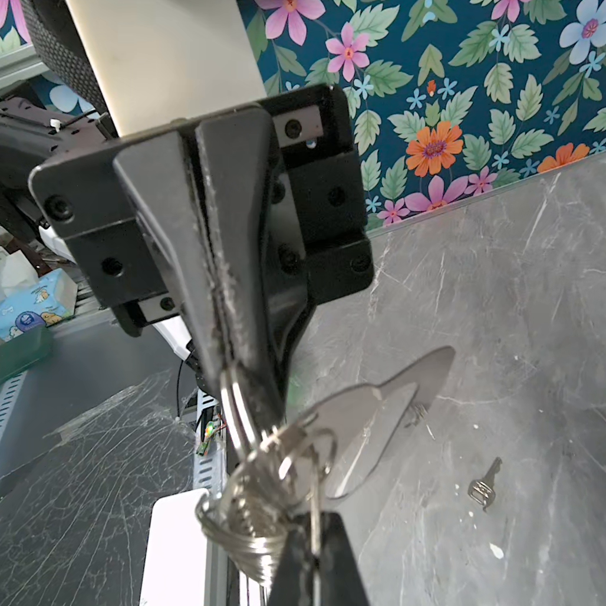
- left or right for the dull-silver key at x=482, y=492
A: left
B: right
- B: right
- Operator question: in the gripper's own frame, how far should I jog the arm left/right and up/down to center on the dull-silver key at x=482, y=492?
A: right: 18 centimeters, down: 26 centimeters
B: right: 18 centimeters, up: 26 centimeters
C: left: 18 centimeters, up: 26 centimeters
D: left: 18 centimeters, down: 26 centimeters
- A: right: 18 centimeters, down: 26 centimeters
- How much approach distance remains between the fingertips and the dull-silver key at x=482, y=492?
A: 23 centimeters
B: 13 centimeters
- A: 23 centimeters
